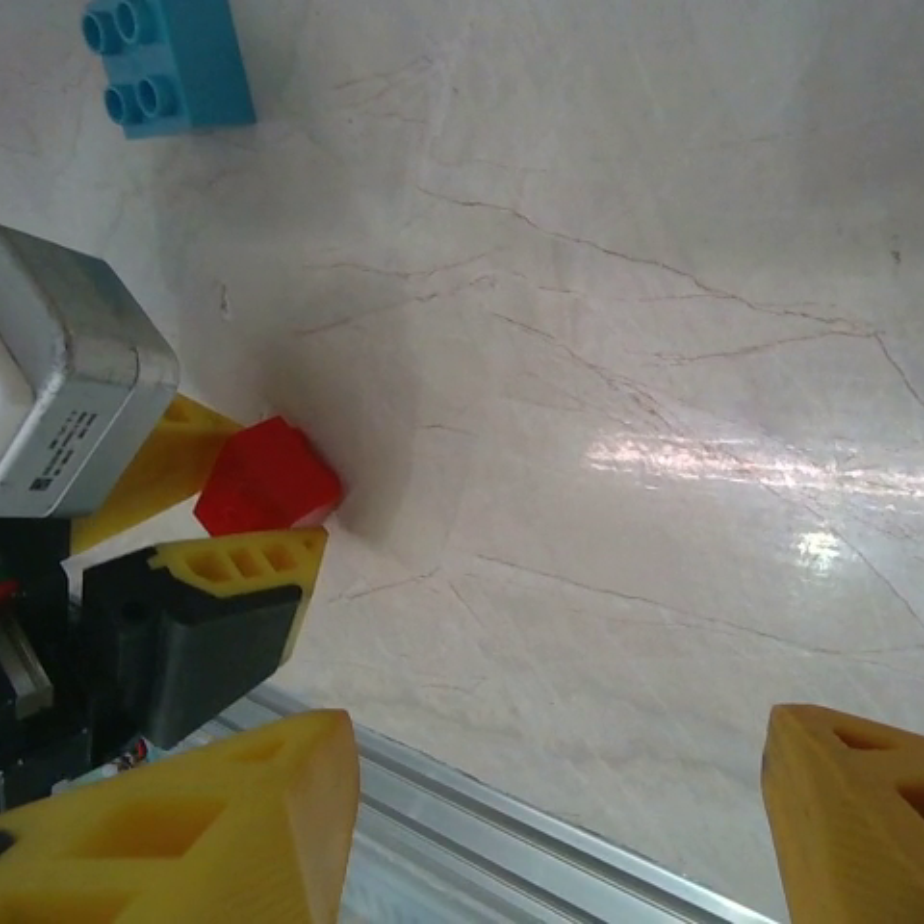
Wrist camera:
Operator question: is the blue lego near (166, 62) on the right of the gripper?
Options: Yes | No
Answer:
No
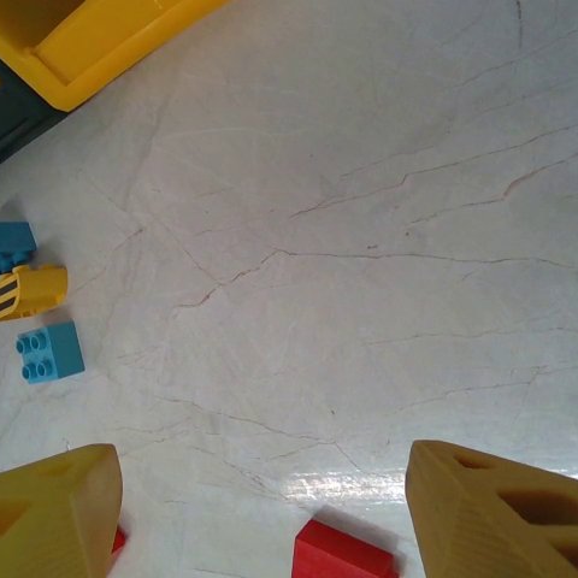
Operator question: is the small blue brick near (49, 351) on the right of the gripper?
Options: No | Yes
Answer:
No
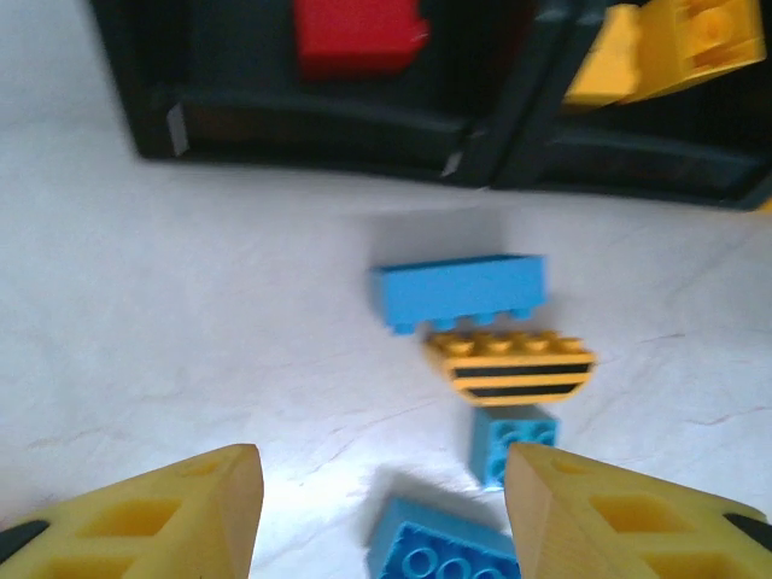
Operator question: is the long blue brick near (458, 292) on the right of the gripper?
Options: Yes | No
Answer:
Yes
